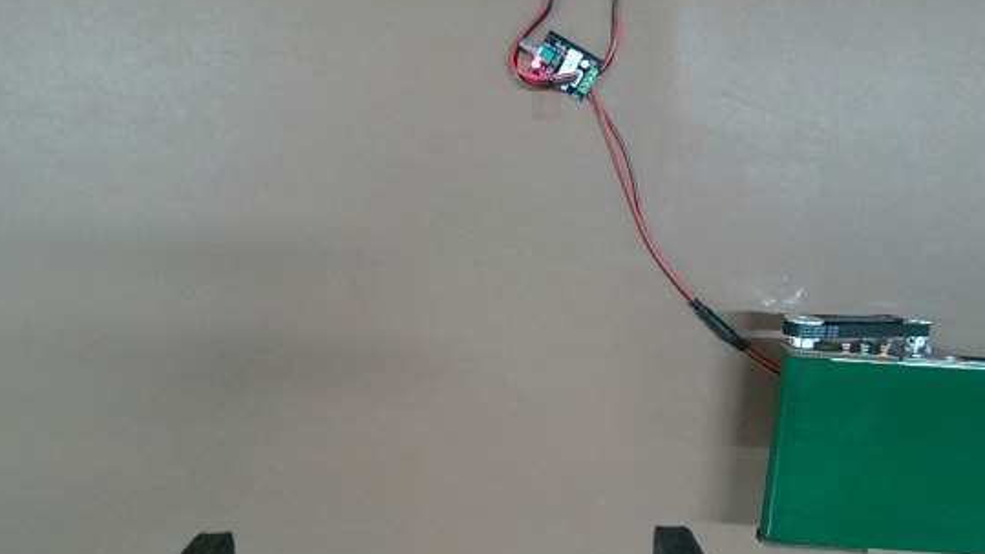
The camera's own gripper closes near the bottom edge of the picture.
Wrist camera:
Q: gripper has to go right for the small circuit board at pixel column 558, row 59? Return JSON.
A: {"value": true}
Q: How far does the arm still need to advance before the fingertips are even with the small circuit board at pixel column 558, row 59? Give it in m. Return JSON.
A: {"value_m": 0.40}
